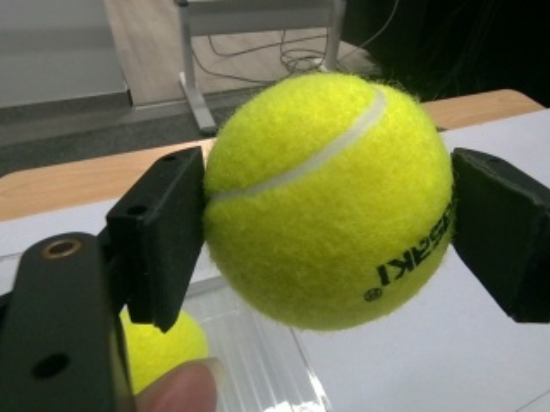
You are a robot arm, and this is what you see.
> Let me know the depth of pixel (289, 35).
2.53 m
> Depth check: which is nearer the camera, pixel (458, 84) or pixel (284, 42)?
pixel (458, 84)
> how far past pixel (501, 287) is pixel (110, 96), depth-wise
1.62 m
> Depth of pixel (169, 102) from the viewer?
1.80 m
